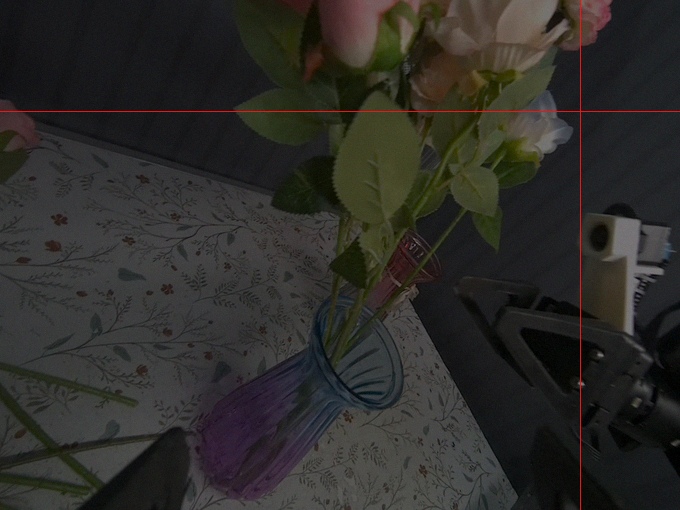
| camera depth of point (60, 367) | 355 mm. |
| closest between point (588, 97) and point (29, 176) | Point (29, 176). |
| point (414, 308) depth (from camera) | 969 mm. |
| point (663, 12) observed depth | 641 mm. |
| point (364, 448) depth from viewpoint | 528 mm. |
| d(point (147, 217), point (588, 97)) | 885 mm. |
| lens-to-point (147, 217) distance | 525 mm. |
